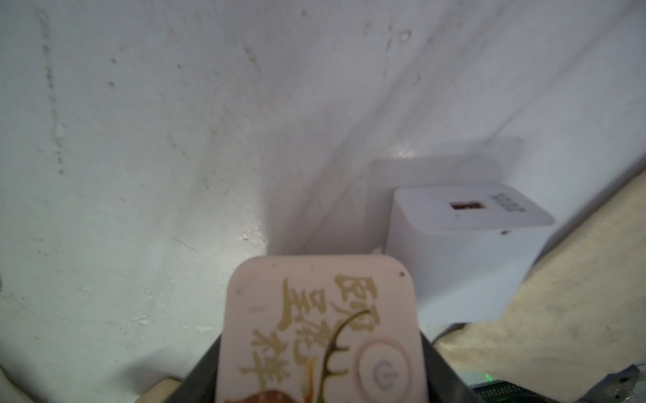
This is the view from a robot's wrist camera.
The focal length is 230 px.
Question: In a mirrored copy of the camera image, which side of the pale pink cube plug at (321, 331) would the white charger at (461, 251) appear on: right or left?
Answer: left

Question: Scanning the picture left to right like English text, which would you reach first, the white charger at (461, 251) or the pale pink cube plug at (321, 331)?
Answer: the pale pink cube plug

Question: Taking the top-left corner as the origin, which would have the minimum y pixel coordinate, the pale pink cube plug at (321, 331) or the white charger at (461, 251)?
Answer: the white charger

